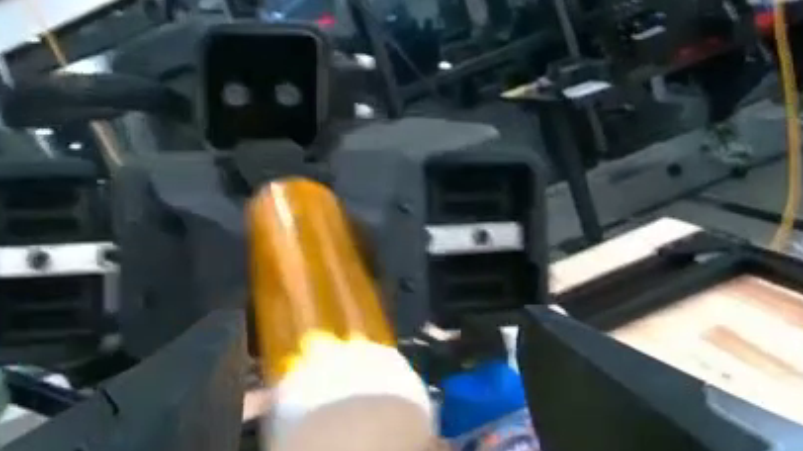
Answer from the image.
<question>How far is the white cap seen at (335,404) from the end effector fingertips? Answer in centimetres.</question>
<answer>Approx. 2 cm</answer>
